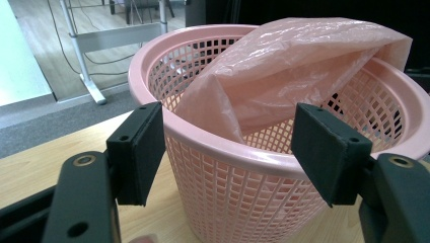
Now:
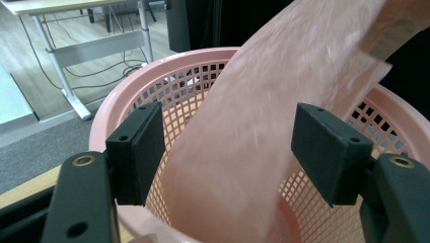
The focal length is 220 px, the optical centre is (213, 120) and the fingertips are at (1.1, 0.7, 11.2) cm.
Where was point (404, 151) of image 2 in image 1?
[399, 120]
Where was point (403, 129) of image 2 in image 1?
[401, 98]
